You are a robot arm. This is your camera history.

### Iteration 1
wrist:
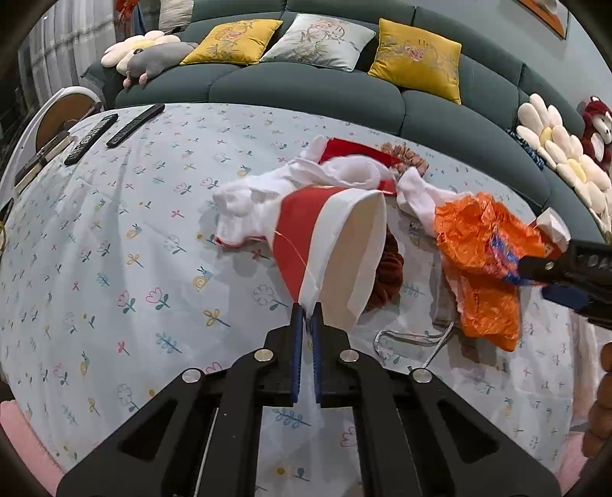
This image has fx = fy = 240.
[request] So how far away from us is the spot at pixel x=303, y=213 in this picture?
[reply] 13cm, roughly.
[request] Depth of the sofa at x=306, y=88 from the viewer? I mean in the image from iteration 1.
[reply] 64cm.
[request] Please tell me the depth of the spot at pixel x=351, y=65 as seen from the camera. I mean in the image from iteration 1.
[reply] Somewhere near 74cm.

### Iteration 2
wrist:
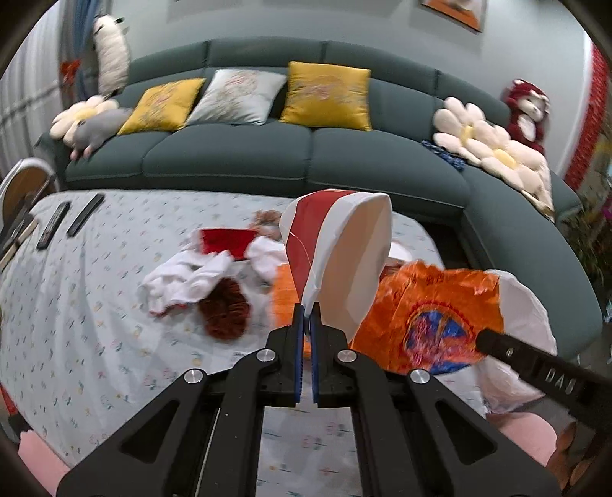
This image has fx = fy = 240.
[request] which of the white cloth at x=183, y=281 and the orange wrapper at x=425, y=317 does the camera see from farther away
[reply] The more distant is the white cloth.
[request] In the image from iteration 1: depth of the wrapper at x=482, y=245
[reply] 14cm from the camera.
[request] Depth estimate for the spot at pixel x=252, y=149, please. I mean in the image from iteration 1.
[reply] Somewhere near 28cm.
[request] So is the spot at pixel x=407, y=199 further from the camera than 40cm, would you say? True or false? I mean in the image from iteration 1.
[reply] false
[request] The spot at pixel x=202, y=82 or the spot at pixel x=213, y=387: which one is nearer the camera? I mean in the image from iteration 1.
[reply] The spot at pixel x=213, y=387 sits closer.
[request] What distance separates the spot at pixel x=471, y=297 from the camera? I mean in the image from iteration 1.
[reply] I'd estimate 14cm.
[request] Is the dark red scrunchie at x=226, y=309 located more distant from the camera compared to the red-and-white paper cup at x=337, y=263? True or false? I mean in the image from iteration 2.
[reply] true
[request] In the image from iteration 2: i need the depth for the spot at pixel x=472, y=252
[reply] Looks like 77cm.
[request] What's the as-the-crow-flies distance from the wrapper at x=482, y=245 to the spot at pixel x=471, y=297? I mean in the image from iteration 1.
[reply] Roughly 4cm in a straight line.
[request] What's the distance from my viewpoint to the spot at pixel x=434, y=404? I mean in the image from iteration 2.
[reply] 5cm, roughly.
